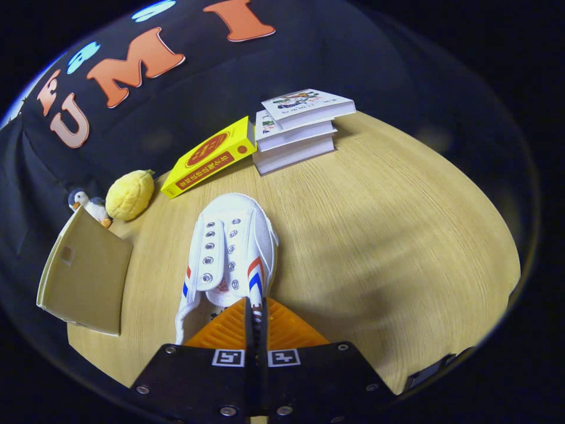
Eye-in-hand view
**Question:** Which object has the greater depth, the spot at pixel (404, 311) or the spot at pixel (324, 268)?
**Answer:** The spot at pixel (324, 268).

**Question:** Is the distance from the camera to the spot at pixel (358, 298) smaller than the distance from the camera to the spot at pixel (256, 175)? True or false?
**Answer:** True.

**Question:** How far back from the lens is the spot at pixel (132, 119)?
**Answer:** 0.471 m.

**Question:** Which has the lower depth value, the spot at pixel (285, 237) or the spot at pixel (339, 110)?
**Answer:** The spot at pixel (285, 237).

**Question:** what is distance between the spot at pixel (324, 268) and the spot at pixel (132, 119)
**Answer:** 0.801 m.

